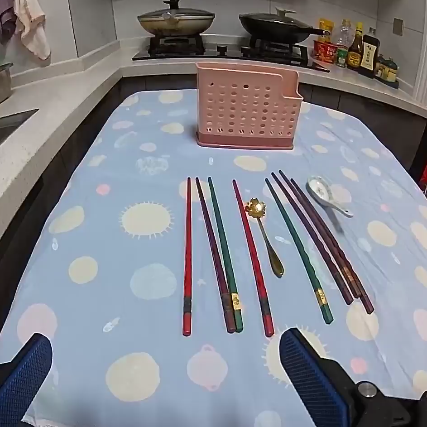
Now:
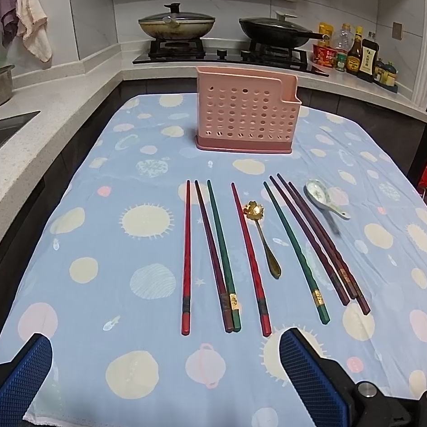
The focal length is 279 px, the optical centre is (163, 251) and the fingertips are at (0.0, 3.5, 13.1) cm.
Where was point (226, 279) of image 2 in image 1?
[228, 278]
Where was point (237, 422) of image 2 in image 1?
[239, 425]
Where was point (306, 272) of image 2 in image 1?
[309, 270]
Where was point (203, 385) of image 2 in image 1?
[205, 388]
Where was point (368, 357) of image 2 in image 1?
[372, 358]
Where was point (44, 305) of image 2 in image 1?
[43, 306]
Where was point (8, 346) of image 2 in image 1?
[7, 346]
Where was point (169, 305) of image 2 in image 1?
[170, 305]
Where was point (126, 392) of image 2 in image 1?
[126, 395]
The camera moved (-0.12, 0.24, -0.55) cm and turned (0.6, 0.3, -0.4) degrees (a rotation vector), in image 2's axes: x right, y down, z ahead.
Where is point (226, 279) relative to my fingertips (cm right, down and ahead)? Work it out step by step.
Same point in image 1: (228, 278)
Lens distortion: small
With the camera's turn undone = (228, 278) rotated by (-0.6, -0.3, 0.4) degrees = (226, 281)
Shift in y = 281 - 279 = 2 px, too small to triangulate
Depth by eye ≈ 28.4 cm
Right of the camera ≈ 6.6 cm
Down from the camera ≈ 2.9 cm
Offset = (right, down, depth) - fingertips = (6.6, 2.9, 28.4) - (0.0, 3.5, 13.1) = (6.6, -0.6, 15.3) cm
Between the fingers? no
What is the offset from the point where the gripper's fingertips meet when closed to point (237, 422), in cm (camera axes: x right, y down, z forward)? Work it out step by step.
Same point in image 1: (239, 425)
Lens distortion: too large to triangulate
Depth by eye ≈ 18.8 cm
Right of the camera ≈ 6.0 cm
Down from the camera ≈ 13.8 cm
Offset = (right, down, depth) - fingertips = (6.0, 13.8, 18.8) - (0.0, 3.5, 13.1) = (6.0, 10.3, 5.7) cm
Between the fingers? no
